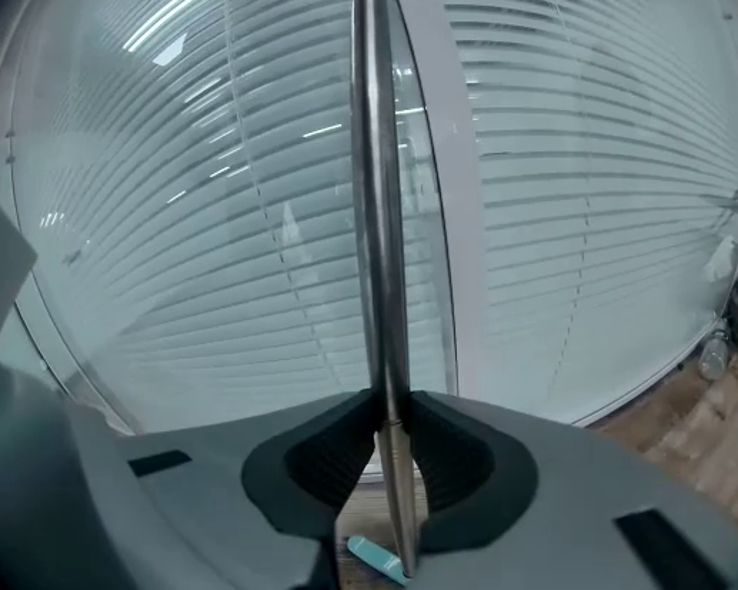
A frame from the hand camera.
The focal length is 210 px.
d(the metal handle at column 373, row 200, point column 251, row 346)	23 cm
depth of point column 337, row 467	8 cm
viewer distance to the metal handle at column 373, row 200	8 cm
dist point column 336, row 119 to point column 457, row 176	10 cm
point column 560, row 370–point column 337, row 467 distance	34 cm
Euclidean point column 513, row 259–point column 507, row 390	20 cm
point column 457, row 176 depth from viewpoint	14 cm
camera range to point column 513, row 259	17 cm
